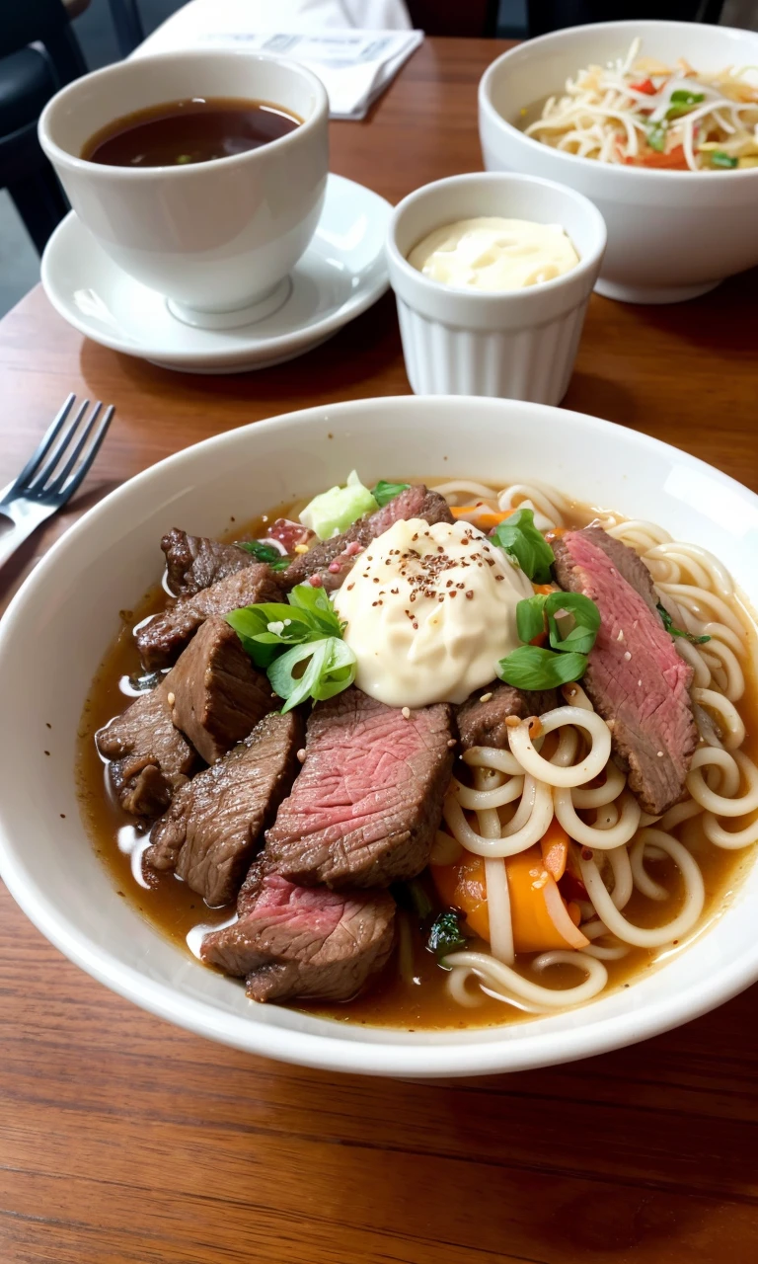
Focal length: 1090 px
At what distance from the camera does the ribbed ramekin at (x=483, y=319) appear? Somewhere near 37.9 centimeters.
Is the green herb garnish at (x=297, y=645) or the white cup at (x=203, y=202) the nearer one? Going with the green herb garnish.
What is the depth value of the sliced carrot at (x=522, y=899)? Roughly 28.9 centimeters.
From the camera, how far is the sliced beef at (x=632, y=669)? I'd estimate 30.9 centimeters.
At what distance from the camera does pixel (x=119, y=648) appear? I'd estimate 34.4 centimeters.
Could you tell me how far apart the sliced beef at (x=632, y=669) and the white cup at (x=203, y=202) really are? It's about 23.3 centimeters.
